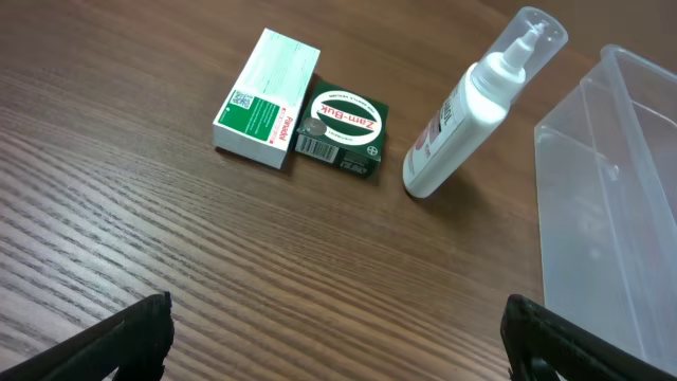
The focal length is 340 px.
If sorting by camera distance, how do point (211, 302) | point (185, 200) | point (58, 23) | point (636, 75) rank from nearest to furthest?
point (211, 302), point (185, 200), point (58, 23), point (636, 75)

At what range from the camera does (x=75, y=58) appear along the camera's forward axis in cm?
24.8

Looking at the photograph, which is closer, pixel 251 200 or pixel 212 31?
pixel 251 200

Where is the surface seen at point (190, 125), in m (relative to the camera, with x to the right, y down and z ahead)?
(-0.107, -0.048, 0.247)

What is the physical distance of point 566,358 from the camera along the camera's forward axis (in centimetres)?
6.9

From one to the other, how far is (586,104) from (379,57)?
196 mm

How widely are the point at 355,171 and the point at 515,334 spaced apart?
0.187 metres

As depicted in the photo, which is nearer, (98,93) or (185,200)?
(185,200)

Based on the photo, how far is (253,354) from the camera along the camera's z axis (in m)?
0.184

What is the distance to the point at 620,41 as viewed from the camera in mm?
515

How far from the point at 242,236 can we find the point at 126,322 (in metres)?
0.141

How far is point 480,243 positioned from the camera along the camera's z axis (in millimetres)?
270

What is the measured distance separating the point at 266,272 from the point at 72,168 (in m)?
0.133

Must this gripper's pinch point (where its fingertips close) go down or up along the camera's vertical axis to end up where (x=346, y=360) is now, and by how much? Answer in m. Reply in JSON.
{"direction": "down", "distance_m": 0.063}

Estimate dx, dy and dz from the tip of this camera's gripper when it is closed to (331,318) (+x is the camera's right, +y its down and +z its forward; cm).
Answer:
(-0.3, 4.3, 11.1)

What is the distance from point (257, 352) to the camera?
7.27 inches

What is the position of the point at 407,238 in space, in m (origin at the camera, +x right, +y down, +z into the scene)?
(0.051, 0.035, 0.253)

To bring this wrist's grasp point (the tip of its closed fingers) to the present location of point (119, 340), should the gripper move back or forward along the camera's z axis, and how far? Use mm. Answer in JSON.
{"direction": "back", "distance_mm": 22}

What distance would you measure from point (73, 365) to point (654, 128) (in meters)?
0.457

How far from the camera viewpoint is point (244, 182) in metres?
0.237

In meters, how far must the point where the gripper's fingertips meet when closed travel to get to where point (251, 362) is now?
0.113

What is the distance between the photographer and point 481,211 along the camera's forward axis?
0.948 feet

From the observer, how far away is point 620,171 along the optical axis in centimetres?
23.2

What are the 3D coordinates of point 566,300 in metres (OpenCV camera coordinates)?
(0.162, 0.077, 0.241)

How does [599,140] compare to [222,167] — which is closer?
[222,167]

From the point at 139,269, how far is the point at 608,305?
0.277 m

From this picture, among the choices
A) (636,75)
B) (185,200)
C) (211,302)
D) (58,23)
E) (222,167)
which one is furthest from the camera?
(636,75)
